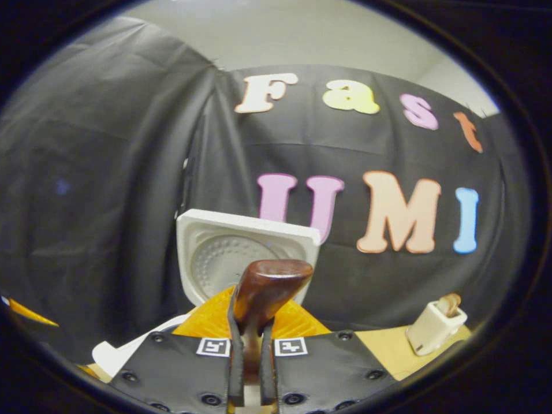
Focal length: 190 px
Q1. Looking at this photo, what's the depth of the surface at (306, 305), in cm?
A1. 57 centimeters.

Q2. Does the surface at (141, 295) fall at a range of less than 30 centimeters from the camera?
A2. No.

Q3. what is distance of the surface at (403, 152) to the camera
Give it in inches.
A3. 22 inches.

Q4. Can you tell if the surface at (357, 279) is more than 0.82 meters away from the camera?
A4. No.

